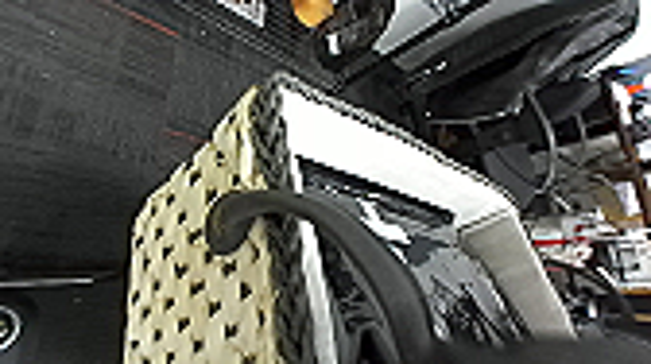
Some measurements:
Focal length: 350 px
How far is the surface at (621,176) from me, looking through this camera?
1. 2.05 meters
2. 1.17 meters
1

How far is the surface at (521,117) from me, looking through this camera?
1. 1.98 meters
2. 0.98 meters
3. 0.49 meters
2

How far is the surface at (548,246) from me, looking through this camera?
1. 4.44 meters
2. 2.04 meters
2

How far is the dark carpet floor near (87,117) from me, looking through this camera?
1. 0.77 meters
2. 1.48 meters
1

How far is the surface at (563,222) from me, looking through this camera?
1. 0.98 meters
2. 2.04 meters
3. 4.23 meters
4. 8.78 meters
2

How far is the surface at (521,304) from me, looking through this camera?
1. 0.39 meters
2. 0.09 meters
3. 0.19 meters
1

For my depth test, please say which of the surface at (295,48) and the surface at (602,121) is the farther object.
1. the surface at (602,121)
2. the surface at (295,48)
1

